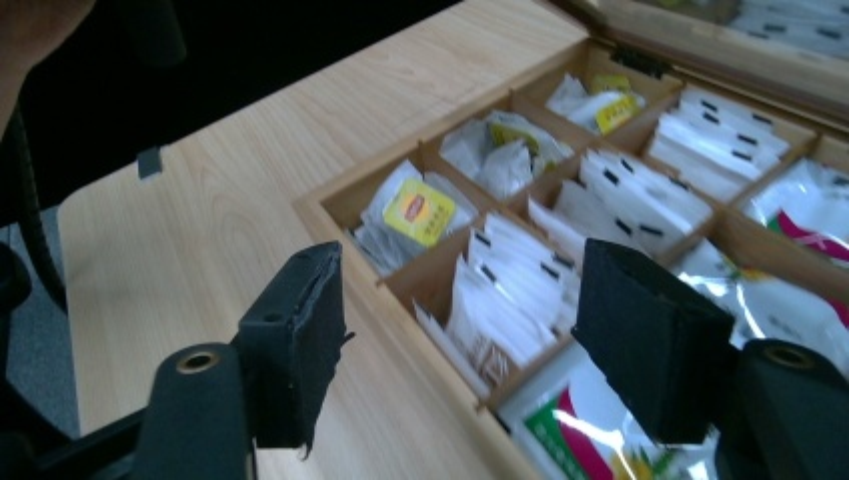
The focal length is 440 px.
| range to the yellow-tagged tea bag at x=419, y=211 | 22.5cm |
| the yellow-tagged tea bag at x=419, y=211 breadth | 3.0cm |
